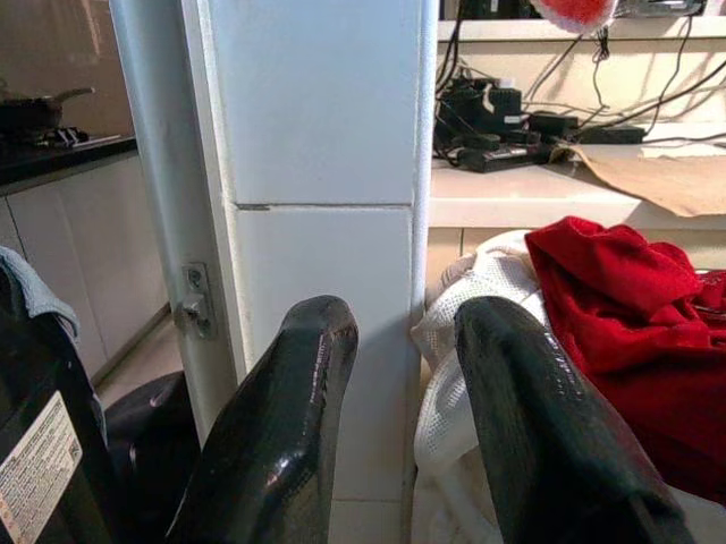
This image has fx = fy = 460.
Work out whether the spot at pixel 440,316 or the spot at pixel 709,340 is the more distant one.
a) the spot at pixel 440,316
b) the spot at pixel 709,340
a) the spot at pixel 440,316
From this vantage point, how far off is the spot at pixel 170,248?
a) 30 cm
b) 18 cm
a) 30 cm
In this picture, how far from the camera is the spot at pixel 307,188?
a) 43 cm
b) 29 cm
b) 29 cm
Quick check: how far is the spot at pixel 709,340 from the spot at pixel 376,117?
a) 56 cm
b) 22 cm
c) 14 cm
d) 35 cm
b) 22 cm
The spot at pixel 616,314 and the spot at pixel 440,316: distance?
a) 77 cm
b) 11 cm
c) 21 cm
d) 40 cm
b) 11 cm
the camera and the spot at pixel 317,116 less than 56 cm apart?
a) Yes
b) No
a) Yes
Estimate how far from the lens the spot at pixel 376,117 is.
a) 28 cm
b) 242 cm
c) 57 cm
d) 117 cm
a) 28 cm
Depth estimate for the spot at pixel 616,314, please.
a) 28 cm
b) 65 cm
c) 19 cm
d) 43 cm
a) 28 cm
